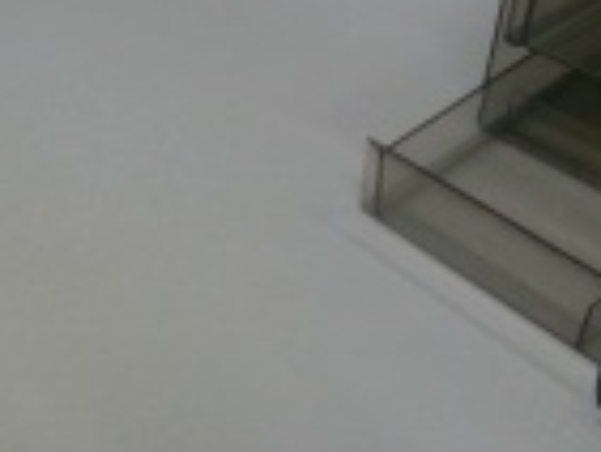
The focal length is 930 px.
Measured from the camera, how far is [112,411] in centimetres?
25.6

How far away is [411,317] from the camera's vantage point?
0.289 meters

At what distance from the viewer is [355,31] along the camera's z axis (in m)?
0.408

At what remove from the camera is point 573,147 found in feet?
1.121

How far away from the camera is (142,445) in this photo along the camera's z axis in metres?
0.248

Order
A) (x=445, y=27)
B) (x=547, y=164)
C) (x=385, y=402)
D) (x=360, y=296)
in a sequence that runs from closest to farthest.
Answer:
(x=385, y=402) < (x=360, y=296) < (x=547, y=164) < (x=445, y=27)

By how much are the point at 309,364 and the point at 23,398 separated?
8.2 cm

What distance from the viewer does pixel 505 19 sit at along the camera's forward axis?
0.328 m

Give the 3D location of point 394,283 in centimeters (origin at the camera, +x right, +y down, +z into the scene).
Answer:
(2.7, 1.7, 29.9)

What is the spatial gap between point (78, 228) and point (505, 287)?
0.438 ft

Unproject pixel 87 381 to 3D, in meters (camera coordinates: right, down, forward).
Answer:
(-0.061, 0.045, 0.262)

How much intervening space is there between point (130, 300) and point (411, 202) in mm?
92

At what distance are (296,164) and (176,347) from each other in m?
0.094

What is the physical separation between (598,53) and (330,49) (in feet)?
0.384

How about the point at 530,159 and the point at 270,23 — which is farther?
the point at 270,23

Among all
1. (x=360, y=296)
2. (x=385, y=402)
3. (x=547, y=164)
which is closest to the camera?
(x=385, y=402)

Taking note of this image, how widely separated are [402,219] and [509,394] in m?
0.065

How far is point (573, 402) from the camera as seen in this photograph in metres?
0.270

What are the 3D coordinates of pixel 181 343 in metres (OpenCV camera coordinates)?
(-0.036, 0.035, 0.276)

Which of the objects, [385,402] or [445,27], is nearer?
[385,402]

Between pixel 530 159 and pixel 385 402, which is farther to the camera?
pixel 530 159

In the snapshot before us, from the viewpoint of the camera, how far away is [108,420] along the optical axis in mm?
253

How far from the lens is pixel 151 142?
34.6 centimetres
